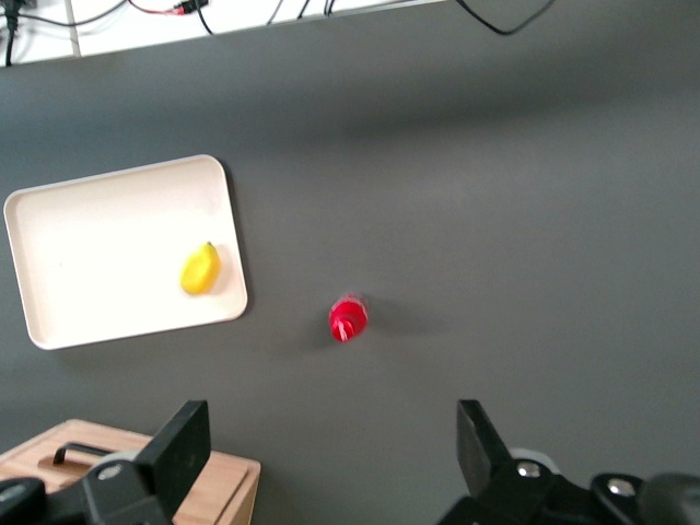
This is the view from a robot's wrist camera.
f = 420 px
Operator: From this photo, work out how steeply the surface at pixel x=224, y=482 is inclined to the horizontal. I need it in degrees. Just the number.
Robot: 87
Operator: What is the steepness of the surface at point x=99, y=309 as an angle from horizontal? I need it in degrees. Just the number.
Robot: 0
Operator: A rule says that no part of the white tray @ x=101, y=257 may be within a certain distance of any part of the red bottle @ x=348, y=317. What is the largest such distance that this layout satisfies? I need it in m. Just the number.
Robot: 0.15
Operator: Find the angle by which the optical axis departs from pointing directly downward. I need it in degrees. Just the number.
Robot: 3
